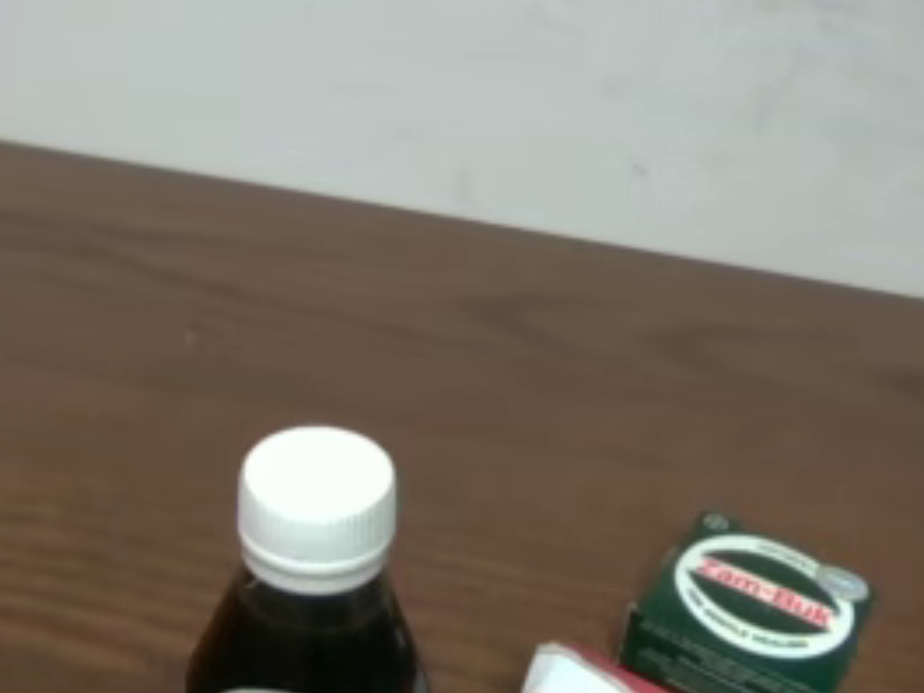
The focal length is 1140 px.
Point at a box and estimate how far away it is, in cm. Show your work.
Location: (743, 624)
Endpoints: (652, 580), (845, 671)
Apparent size = sqrt((845 - 652)^2 + (671 - 580)^2) = 213 px
Actual size ≈ 6.2 cm
Distance = focal length * actual size / apparent size = 1140 * 6.2 / 213 = 33.2 cm
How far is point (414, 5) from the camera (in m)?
0.553
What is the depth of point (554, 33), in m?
0.557
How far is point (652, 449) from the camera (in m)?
0.453
